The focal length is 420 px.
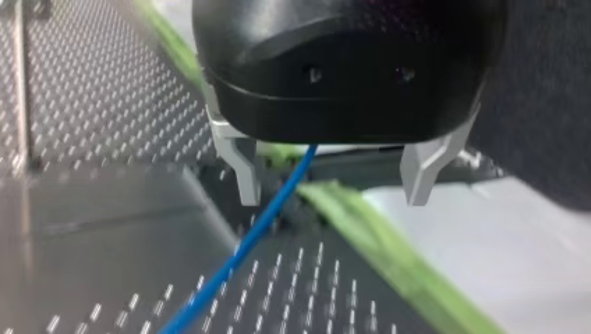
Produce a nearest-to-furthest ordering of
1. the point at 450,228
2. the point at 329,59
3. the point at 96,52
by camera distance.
1. the point at 329,59
2. the point at 450,228
3. the point at 96,52

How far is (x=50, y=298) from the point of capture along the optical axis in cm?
22.7

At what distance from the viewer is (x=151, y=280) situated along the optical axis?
255mm

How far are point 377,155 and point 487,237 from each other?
150 millimetres

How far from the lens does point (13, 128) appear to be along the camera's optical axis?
0.342 meters

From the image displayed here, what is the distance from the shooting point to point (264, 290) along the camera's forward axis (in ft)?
0.897

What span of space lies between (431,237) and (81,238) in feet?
0.913

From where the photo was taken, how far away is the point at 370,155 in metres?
0.487

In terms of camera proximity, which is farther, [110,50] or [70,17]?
[70,17]

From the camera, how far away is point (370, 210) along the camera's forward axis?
1.269 ft

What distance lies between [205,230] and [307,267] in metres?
0.078

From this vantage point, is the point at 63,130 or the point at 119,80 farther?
the point at 119,80

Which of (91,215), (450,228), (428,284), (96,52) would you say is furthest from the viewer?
(96,52)

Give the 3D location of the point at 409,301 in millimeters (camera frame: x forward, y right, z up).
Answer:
(302, 77, -86)

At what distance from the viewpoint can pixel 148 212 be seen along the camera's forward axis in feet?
0.998

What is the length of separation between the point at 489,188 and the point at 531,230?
0.243 ft

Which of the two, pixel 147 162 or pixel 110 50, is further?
pixel 110 50

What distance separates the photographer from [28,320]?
0.699 feet

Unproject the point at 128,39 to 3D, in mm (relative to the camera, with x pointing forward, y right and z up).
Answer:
(580, -234, 192)

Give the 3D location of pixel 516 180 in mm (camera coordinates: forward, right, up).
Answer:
(534, 271, 0)

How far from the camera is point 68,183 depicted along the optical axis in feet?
1.007

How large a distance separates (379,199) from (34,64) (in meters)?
0.382

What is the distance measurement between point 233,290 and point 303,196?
0.132 m
